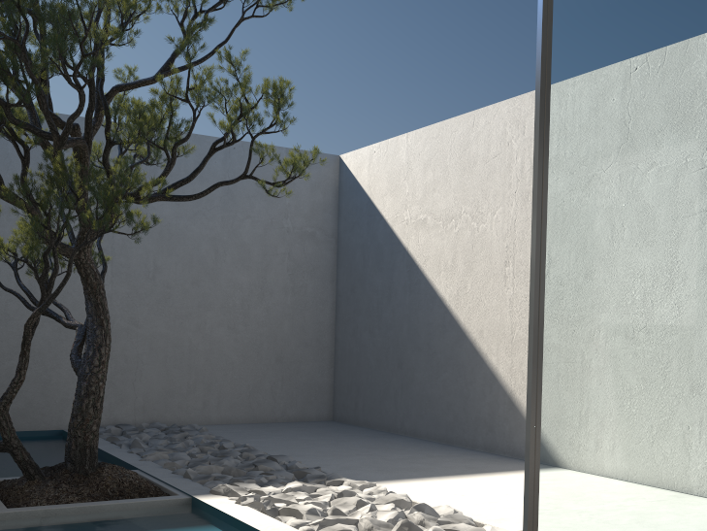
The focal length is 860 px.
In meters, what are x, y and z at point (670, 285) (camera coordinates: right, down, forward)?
(1.07, 0.07, 2.88)

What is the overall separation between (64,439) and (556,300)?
18.7 ft

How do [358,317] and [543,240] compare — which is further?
[358,317]

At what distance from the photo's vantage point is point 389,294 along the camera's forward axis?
804cm

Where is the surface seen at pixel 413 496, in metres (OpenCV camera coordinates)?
(0.34, 1.30, 4.74)

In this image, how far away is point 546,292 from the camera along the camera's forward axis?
2597 mm

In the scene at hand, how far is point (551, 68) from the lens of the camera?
2.63m

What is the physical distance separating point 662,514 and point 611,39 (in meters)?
1.57

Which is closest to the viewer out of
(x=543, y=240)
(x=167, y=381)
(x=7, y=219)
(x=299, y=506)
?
(x=543, y=240)

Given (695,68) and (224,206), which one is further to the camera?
(224,206)

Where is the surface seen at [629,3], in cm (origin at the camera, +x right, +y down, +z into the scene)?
(89, -84, 283)

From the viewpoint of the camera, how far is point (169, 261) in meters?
8.06

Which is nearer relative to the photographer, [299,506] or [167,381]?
[299,506]

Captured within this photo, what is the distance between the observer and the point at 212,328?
824cm

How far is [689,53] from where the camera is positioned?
2973 mm

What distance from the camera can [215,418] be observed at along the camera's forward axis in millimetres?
8193

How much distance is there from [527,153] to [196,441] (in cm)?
338

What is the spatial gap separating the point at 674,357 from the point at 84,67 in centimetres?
262

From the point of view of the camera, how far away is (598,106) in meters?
2.74

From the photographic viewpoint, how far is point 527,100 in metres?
6.57

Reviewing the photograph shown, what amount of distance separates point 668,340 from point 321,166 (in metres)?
6.35

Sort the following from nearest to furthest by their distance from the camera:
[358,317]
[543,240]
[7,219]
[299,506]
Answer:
[543,240] < [299,506] < [7,219] < [358,317]

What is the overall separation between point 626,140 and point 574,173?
0.87 feet
